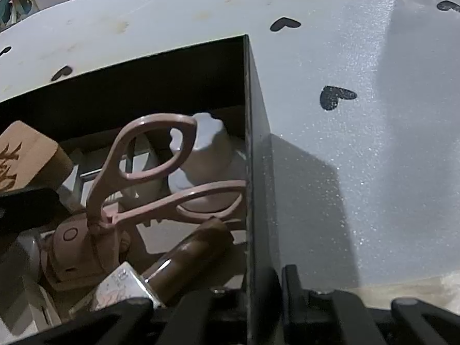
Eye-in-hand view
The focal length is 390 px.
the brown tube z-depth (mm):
161
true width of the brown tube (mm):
16
